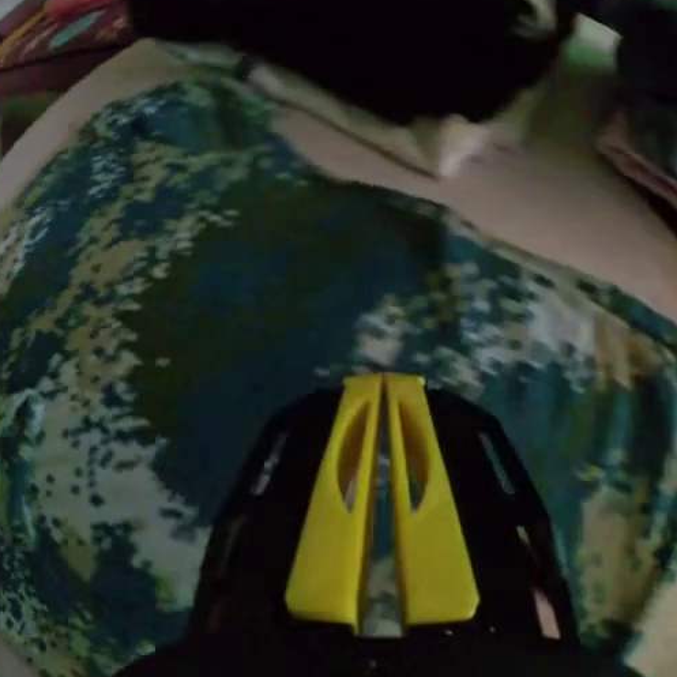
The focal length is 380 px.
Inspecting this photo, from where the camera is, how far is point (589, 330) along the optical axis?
0.796ft

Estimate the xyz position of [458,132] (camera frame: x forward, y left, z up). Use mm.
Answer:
(279, -93, 170)

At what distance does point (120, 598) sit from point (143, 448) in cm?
11.8

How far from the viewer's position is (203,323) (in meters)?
0.283

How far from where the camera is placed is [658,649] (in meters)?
0.154

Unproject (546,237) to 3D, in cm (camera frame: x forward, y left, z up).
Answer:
(27.4, -16.5, 8.5)

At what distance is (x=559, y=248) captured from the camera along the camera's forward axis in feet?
0.884

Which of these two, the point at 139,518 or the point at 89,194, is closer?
the point at 139,518

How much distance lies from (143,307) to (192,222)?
8.4cm

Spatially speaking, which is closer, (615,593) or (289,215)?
(615,593)

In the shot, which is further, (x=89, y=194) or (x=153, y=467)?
(x=89, y=194)

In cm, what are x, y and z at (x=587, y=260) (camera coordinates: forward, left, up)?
(26.3, -19.8, 6.7)

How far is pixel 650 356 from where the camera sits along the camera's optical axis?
0.225m

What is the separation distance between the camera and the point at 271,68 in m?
0.343

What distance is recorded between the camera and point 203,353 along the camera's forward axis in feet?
0.901

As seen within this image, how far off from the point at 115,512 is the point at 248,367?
15.2cm

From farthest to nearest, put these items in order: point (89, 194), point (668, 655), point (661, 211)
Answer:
point (89, 194) → point (661, 211) → point (668, 655)

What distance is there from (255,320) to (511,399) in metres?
0.188

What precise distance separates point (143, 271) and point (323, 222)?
16.0 centimetres

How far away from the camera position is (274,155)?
0.322 metres

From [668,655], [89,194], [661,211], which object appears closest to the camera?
[668,655]

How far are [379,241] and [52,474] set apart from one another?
0.328 m

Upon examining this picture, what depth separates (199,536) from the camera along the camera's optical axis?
229mm
